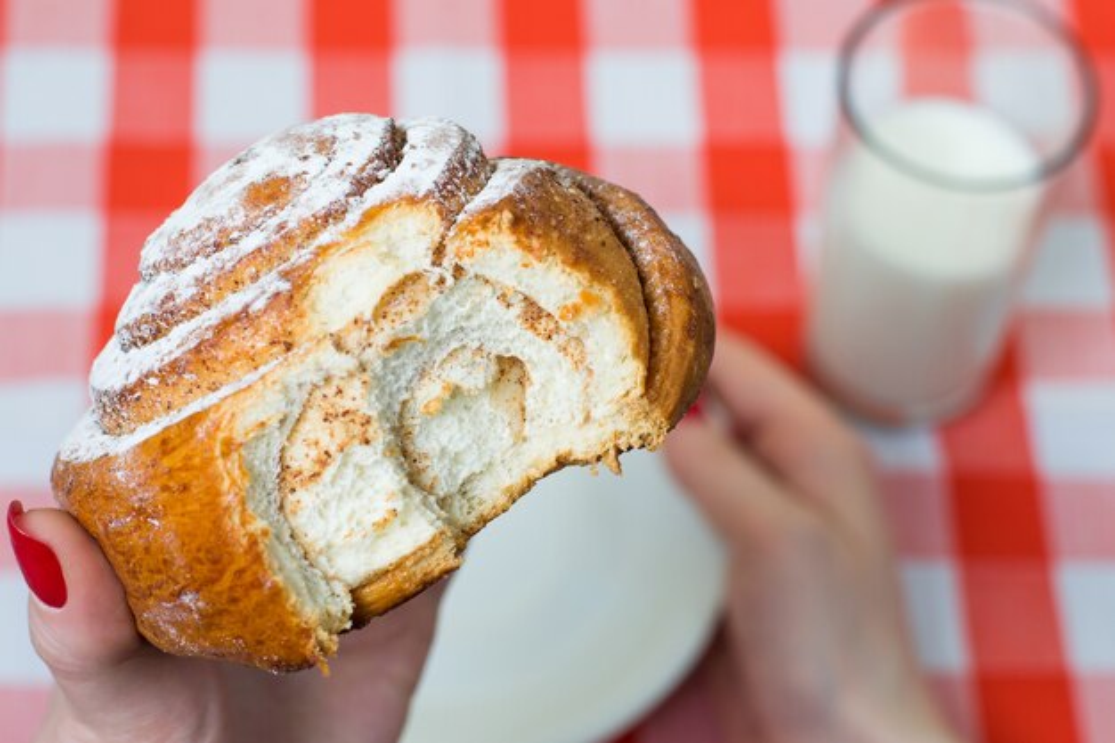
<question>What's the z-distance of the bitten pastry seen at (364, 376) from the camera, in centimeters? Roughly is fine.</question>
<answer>33 cm.</answer>
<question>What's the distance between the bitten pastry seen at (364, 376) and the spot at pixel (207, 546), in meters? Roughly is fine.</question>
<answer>0.03 m.</answer>
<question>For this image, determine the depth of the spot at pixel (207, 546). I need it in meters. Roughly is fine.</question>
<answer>0.32 m.</answer>
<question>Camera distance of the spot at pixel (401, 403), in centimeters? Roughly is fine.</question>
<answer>34 cm.</answer>
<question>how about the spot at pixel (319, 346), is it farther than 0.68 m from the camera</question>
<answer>No.</answer>
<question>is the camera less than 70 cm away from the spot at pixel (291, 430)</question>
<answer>Yes.</answer>
